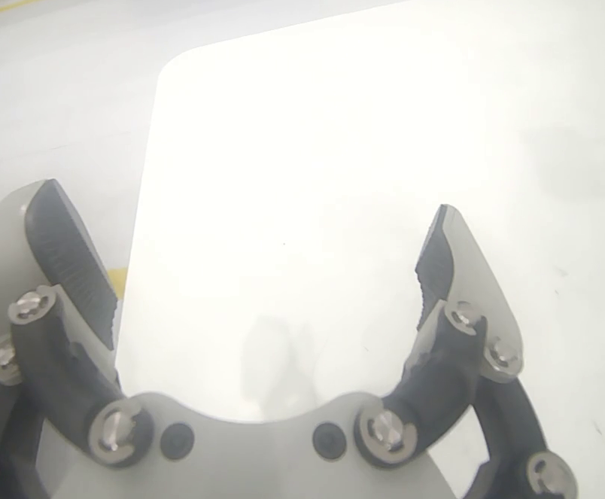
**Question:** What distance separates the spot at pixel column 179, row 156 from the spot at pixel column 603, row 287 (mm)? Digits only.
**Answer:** 343

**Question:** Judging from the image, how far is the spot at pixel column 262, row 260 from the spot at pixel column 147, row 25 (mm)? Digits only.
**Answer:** 2131

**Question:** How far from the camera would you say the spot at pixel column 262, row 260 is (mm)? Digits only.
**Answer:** 276

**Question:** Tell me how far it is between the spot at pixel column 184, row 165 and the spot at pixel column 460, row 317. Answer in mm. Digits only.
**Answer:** 300

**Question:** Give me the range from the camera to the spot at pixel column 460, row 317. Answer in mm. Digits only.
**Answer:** 94

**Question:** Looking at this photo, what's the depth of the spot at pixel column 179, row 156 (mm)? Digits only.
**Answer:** 339

